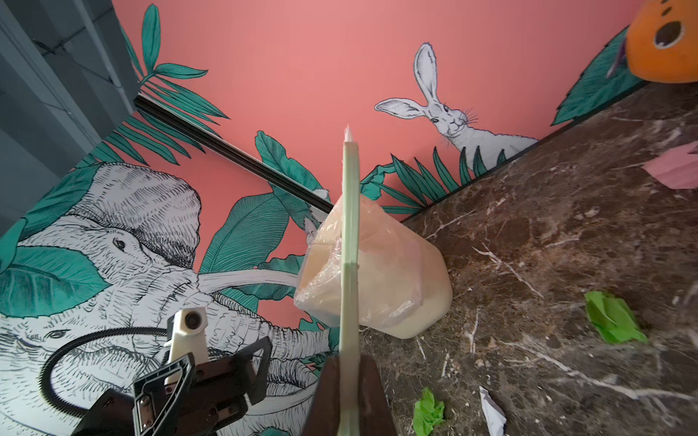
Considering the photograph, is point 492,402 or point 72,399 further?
point 72,399

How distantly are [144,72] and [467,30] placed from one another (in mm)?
873

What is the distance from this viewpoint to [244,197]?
0.866m

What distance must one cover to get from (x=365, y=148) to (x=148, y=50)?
0.641 metres

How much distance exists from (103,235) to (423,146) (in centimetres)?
88.4

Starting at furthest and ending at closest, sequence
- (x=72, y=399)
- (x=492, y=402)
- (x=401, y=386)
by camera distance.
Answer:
(x=72, y=399)
(x=401, y=386)
(x=492, y=402)

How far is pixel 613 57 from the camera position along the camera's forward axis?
37.9 cm

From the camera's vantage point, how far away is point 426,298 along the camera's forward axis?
45.5 centimetres

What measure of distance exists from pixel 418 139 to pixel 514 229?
291 millimetres

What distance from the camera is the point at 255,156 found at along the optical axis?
2.935 feet

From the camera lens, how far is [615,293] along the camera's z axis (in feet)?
0.920

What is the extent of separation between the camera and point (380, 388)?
74 mm

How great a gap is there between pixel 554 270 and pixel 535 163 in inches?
8.15

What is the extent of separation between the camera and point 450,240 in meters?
0.577

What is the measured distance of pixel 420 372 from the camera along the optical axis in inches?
18.81

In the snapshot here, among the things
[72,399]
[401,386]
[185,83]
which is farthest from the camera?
[185,83]

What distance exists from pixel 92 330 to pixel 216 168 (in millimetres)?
526

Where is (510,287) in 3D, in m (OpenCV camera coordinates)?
(0.258, 0.104, 0.394)

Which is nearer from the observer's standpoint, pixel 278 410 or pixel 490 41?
pixel 490 41

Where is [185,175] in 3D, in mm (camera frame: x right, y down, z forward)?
(-535, -130, 809)

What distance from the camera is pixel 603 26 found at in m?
0.361

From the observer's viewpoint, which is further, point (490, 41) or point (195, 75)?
point (195, 75)

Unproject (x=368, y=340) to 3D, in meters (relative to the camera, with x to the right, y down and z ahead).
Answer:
(0.055, 0.332, 0.707)
